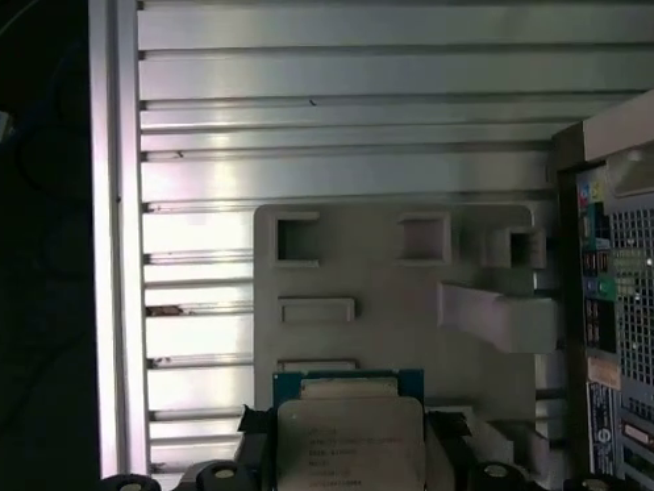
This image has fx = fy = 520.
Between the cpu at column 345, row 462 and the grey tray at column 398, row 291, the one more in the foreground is the cpu.
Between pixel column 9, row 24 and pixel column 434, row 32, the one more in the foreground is pixel column 434, row 32.
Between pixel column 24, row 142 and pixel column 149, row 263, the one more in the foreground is pixel column 149, row 263.
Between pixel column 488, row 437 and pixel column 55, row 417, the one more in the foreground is pixel column 488, row 437.
